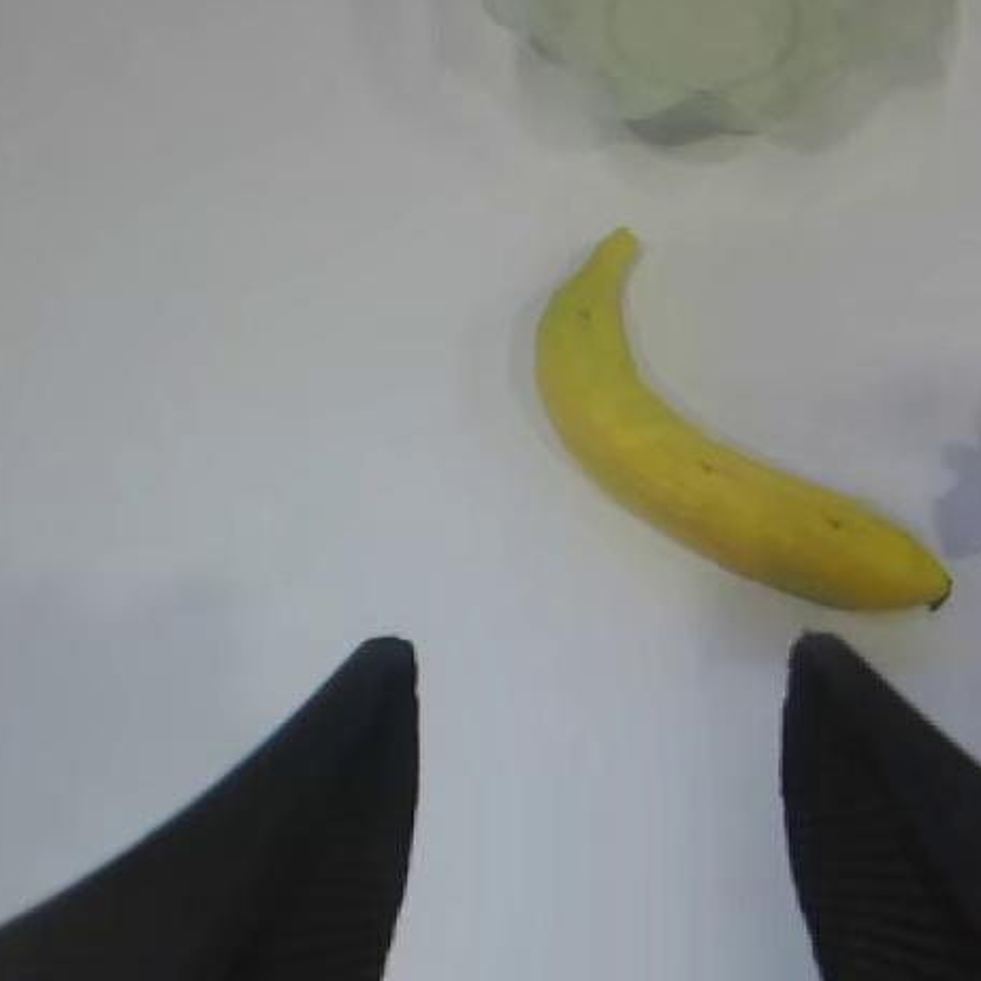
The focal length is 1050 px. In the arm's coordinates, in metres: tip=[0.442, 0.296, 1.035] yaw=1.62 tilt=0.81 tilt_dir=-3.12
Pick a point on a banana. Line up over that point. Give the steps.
Banana: at (721, 472)
Going straight down, the gripper lands at: (569, 858)
Offset right in the image: about 0.052 m
Offset up in the image: about 0.127 m
Image right, in the arm's axes = (cos(yaw), sin(yaw)) = (cos(1.62), sin(1.62)) = (-0.049, 0.999)
Image up, in the arm's axes = (-sin(yaw), cos(yaw)) = (-0.999, -0.049)
Move = offset right * image right + offset up * image up = 0.052 * (-0.049, 0.999) + 0.127 * (-0.999, -0.049) = (-0.129, 0.046) m
Target = tip + move = (0.442, 0.296) + (-0.129, 0.046) = (0.313, 0.342) m
Length of the move = sqrt((-0.129)^2 + 0.046^2) = 0.137 m
Already lined up (within 0.02 m)? 0.137 >= 0.02, so no
